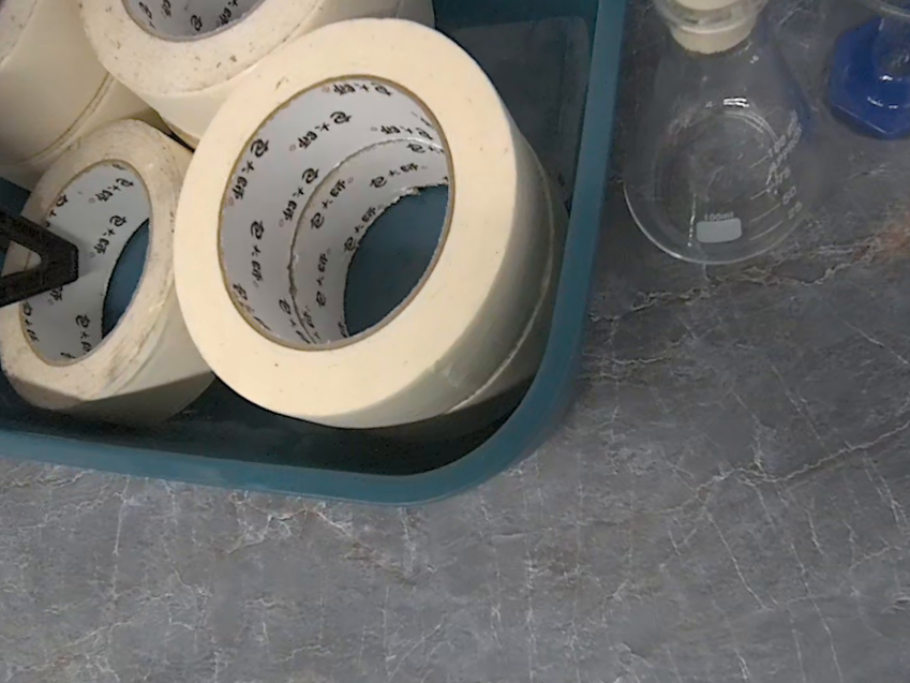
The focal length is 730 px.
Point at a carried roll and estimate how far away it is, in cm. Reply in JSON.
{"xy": [368, 114], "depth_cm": 24.1}
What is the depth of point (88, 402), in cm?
28.9
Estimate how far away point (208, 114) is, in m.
0.253
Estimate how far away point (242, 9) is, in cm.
32.6
